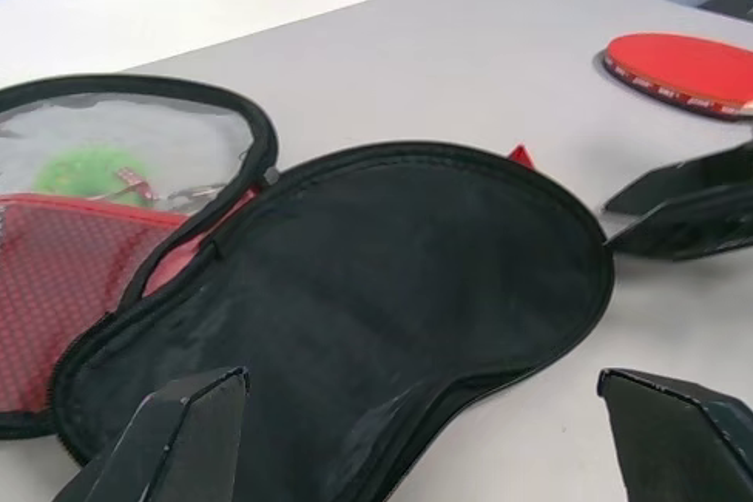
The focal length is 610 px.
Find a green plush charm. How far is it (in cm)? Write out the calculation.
Position in the image: (101, 172)
Endpoints: (45, 165), (144, 179)
Size in the image = sqrt((144 - 45)**2 + (179 - 165)**2) = 100 px
Actual size ~ 5.3 cm
Depth = focal length * actual size / size in the image = 610 * 5.3 / 100 = 32.3 cm
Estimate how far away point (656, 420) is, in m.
0.087
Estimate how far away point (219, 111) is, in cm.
37.2
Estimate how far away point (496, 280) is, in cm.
27.9
